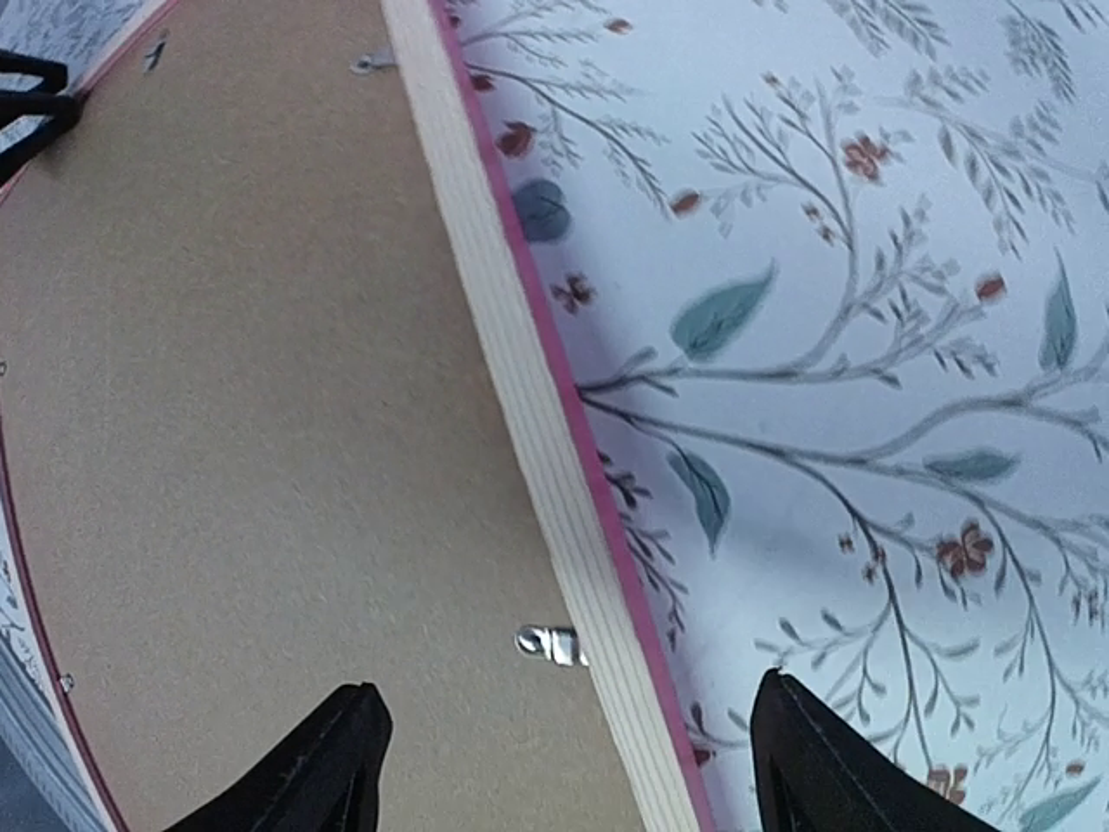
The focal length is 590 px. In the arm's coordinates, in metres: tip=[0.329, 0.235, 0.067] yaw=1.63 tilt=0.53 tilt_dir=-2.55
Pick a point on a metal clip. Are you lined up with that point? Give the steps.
Metal clip: at (557, 645)
Going straight down, the gripper lands at: (619, 625)
Offset right in the image ≈ -0.017 m
Offset up in the image ≈ -0.008 m
Image right, in the arm's axes = (cos(yaw), sin(yaw)) = (cos(1.63), sin(1.63)) = (-0.059, 0.998)
Image up, in the arm's axes = (-sin(yaw), cos(yaw)) = (-0.998, -0.059)
Move = offset right × image right + offset up × image up = -0.017 × (-0.059, 0.998) + (-0.008) × (-0.998, -0.059) = (0.009, -0.016) m
Target = tip + move = (0.329, 0.235) + (0.009, -0.016) = (0.338, 0.219) m
Length of the move = √(0.009² + (-0.016)²) = 0.018 m
Lined up (within 0.02 m)? 0.018 < 0.02, so yes
